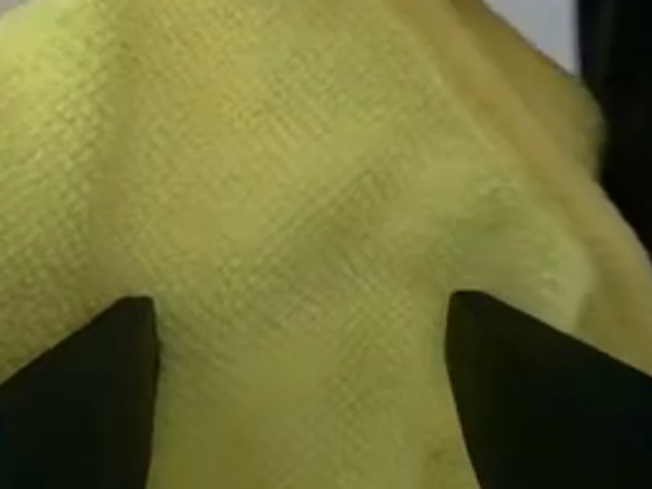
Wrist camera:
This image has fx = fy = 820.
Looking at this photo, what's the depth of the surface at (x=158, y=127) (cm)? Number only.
11
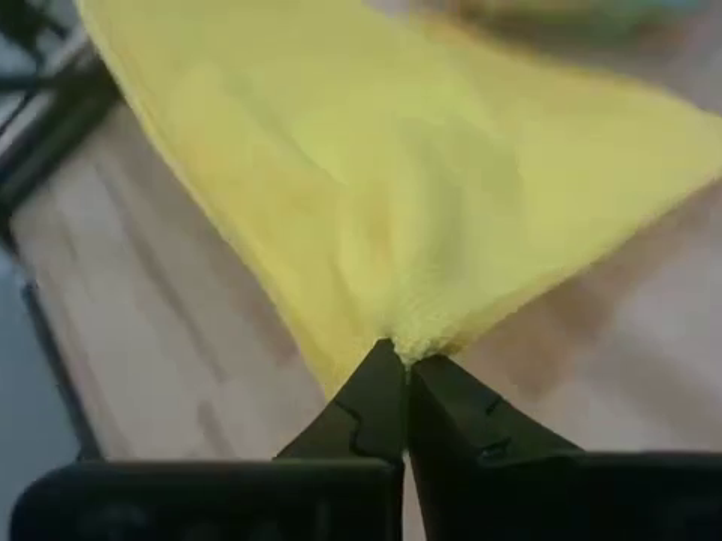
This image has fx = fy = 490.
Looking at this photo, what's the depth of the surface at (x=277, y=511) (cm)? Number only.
3
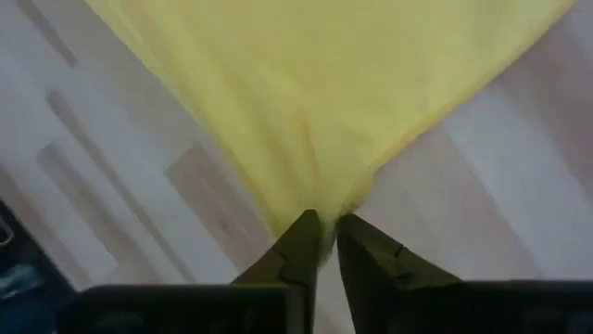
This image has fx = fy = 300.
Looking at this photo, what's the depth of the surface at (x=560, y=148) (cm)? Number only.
19
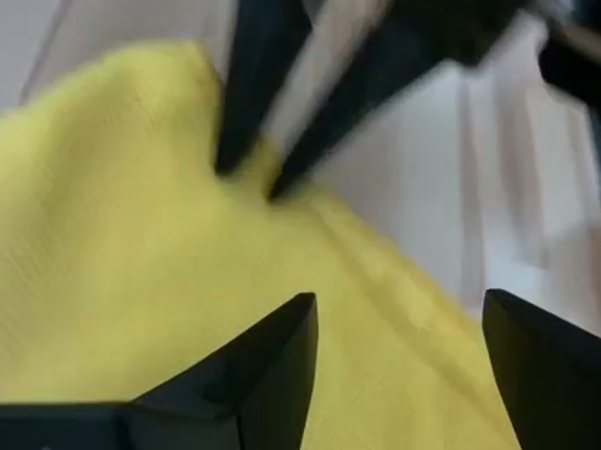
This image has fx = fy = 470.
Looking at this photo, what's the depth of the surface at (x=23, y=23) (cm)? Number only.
16
